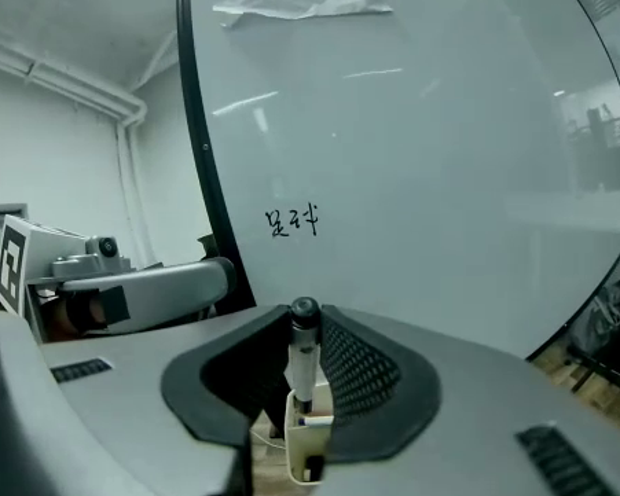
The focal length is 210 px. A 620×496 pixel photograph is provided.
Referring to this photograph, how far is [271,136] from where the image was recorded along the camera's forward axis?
17.1 centimetres

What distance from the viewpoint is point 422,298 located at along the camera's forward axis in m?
0.211

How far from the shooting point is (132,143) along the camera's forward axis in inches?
73.74

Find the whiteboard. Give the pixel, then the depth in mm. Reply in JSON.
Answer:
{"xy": [461, 120], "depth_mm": 167}

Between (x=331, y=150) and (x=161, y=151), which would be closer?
(x=331, y=150)

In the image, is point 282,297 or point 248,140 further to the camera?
point 282,297

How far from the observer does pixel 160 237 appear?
2145 millimetres

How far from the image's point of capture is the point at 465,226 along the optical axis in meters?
0.194

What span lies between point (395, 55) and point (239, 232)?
0.246m

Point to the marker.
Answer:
[300,356]

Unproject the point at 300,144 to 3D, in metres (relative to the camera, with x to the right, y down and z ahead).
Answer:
(-0.009, -0.094, 0.174)

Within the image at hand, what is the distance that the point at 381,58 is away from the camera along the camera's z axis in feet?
0.496

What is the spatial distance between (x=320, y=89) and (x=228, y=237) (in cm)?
16.8

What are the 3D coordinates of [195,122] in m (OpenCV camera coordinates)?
(-0.116, -0.120, 0.166)

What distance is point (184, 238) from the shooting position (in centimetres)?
213.7

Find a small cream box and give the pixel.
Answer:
(308,449)

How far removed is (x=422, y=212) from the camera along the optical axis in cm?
19.0

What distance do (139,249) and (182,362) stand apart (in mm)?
2688

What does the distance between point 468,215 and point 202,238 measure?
5.607ft
